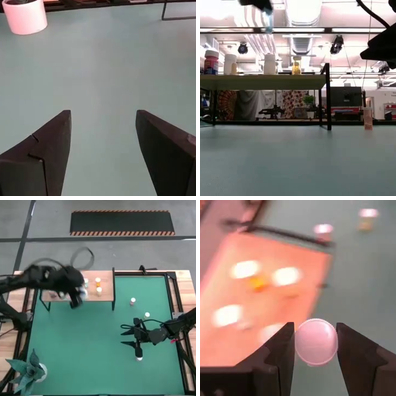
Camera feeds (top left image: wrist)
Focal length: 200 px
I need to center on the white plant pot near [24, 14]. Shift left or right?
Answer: left
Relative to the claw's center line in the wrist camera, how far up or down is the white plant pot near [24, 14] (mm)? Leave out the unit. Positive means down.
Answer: -57
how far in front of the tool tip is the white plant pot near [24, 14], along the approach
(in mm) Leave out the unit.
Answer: 393
